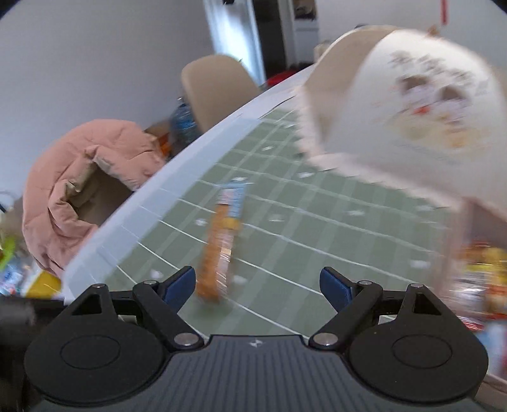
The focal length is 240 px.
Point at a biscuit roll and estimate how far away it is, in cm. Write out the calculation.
Pixel: (219, 250)
Opposite edges: (207, 236), (234, 242)
Span in the image = √((234 − 207)² + (242 − 236)²) = 28 px
True span ≈ 3.1 cm
Depth = focal length × true span / span in the image = 240 × 3.1 / 28 = 26.6 cm
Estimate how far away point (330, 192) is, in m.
0.33
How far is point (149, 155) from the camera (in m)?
0.64
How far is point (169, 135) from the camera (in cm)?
179.6
